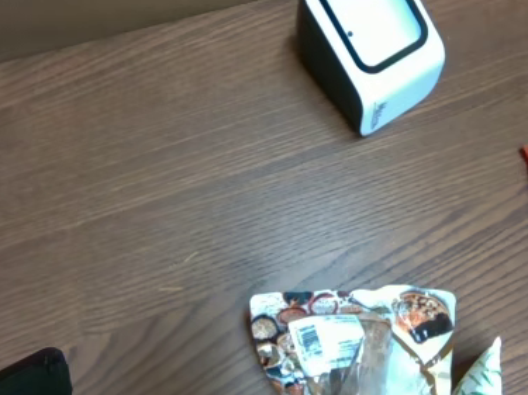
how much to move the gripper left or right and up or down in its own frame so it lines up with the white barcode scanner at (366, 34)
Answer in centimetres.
right by 4.8cm; up by 4.2cm
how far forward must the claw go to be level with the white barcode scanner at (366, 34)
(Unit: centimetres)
about 30.4cm
